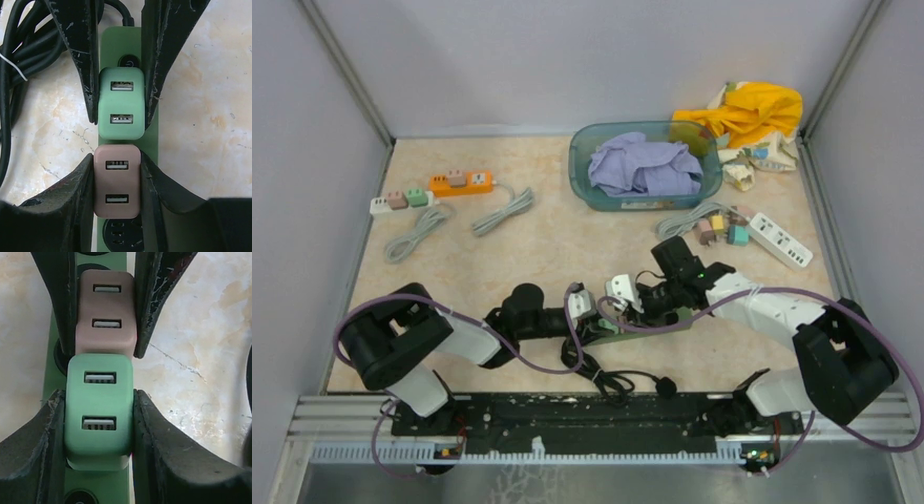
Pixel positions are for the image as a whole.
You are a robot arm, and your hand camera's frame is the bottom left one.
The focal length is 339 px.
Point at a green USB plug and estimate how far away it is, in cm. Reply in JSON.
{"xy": [99, 412], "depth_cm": 12.3}
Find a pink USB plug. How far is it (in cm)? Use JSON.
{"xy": [104, 312], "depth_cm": 14.3}
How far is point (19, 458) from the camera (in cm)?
7.7
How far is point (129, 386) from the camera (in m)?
0.128
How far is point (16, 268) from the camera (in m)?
0.252
